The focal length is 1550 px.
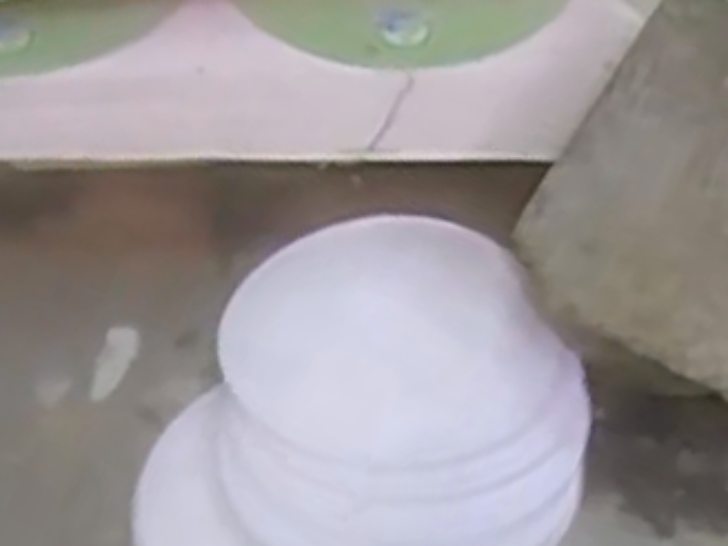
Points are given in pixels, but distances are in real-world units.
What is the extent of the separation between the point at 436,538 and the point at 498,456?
0.039 metres

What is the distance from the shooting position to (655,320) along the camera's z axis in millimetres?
520

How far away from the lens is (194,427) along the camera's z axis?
523mm

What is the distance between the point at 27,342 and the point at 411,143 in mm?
164

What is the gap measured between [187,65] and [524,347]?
0.575 ft

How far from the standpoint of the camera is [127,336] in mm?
566

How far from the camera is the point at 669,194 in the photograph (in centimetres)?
55.2

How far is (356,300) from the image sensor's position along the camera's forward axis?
0.575 m

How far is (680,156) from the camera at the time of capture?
22.02 inches

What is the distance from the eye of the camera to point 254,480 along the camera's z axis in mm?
514

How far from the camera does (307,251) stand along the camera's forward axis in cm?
58.7

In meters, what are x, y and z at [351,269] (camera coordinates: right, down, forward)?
(-0.005, -0.001, 0.585)

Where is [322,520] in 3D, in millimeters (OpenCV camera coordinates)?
(-14, 81, 505)

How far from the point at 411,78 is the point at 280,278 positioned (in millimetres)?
96

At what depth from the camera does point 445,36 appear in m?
0.628

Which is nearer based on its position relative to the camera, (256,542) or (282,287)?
(256,542)

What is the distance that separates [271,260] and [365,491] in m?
0.106

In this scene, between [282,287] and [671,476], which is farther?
[282,287]

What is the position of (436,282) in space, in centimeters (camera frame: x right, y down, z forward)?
(2.7, 0.4, 58.1)
